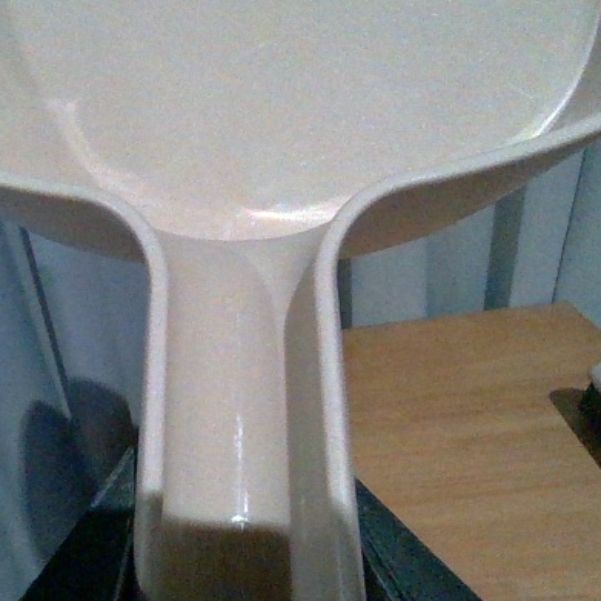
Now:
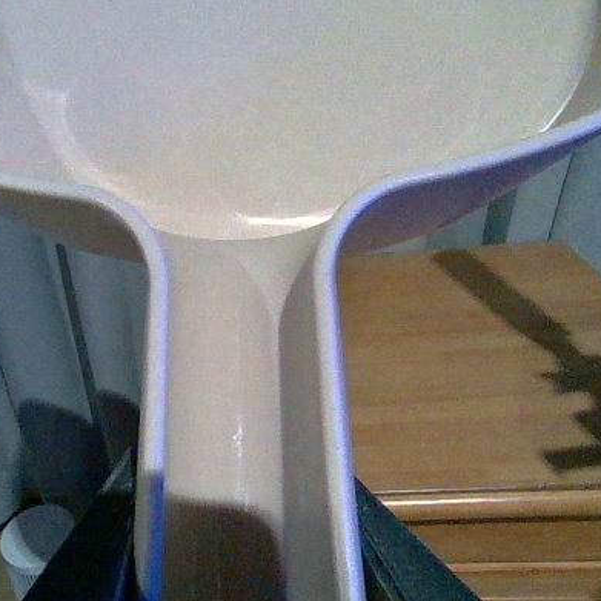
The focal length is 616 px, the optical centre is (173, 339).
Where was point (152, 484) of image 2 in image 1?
moved
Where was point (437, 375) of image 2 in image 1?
[451, 468]
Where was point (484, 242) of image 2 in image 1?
[487, 305]
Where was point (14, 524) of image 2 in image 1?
out of view
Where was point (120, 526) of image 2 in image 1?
on the gripper
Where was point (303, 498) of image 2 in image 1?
on the gripper
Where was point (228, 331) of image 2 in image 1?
moved
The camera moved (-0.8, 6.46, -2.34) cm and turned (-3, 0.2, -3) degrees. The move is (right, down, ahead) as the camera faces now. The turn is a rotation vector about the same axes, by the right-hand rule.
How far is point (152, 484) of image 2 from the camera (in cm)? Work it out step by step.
In image 1: it moved, so can't triangulate
Estimated depth ≈ 8.0 cm
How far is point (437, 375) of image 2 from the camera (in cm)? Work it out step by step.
In image 1: (451, 468)
Lens distortion: small
Corrected for the turn = (451, 468) rotated by (3, -0.2, 3) degrees = (439, 449)
Disparity in y = 449 - 375 = 74 px
Pixels from centre = 449 - 339 = 110 px
Depth = (focal length × move down - pixels from centre × move ahead) / disparity = (616 × 6.46 - 110 × (-2.34)) / 74 = (3979.36 - (-257.4)) / 74 = 4236.76 / 74 = 57.3 cm
